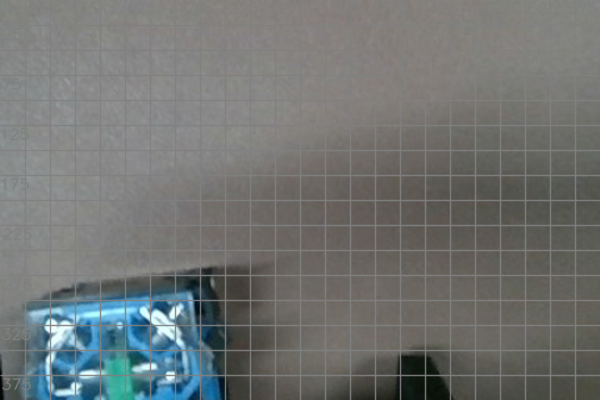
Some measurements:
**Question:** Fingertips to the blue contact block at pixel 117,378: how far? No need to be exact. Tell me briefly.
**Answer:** 4 cm from the fingertips.

